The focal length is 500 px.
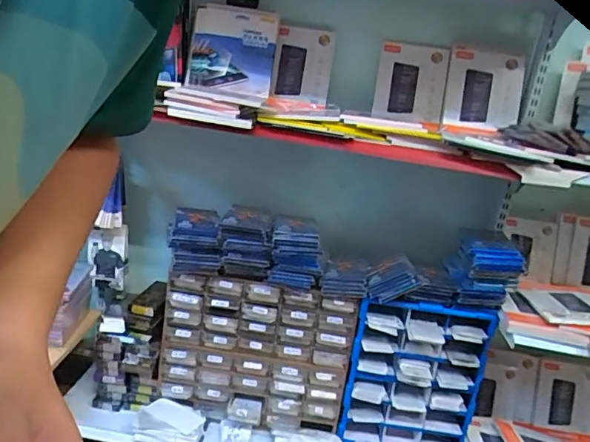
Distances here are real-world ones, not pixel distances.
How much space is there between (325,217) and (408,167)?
0.295 metres

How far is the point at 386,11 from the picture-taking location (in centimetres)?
149.4

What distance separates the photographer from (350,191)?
1.540 meters

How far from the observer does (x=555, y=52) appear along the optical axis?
1.436m

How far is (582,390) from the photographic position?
1.582 meters

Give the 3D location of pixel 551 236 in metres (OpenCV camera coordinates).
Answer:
(0.797, 0.049, 1.561)

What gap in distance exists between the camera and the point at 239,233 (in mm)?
1309

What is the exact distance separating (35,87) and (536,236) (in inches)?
62.84

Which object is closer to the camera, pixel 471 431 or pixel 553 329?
pixel 553 329

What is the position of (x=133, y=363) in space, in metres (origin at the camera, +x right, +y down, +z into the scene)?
(-0.458, 0.404, 1.430)

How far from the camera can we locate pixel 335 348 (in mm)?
1410

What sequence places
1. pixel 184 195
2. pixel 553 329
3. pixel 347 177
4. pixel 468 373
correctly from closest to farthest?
1. pixel 553 329
2. pixel 468 373
3. pixel 347 177
4. pixel 184 195

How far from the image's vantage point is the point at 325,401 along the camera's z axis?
1.436 m

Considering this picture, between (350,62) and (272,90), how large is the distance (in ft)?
0.837

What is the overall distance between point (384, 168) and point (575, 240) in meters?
0.655

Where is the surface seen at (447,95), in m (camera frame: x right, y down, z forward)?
(0.446, -0.368, 1.471)

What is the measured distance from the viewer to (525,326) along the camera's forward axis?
4.139 ft

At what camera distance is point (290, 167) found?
65.21 inches

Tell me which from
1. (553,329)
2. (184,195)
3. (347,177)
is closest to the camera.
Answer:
(553,329)

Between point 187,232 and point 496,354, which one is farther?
point 496,354

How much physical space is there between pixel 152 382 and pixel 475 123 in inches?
47.52

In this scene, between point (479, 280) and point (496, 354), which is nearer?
point (479, 280)

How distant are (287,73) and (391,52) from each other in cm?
31.7
